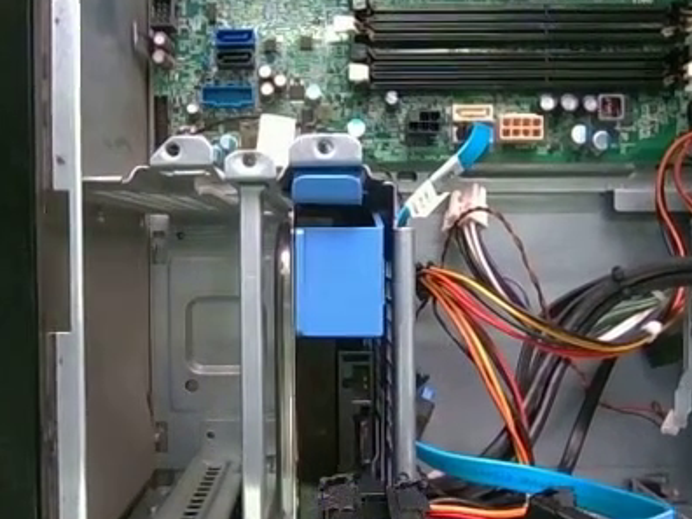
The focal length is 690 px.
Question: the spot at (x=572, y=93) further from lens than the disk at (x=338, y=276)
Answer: Yes.

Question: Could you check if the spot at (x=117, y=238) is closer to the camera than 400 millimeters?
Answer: Yes.

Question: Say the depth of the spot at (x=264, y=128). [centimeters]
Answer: 25.6 centimeters.

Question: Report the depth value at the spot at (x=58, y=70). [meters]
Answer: 0.153 meters.

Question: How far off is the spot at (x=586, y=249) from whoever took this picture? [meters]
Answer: 0.321 meters.

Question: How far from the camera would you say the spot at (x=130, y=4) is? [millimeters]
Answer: 277 millimeters.

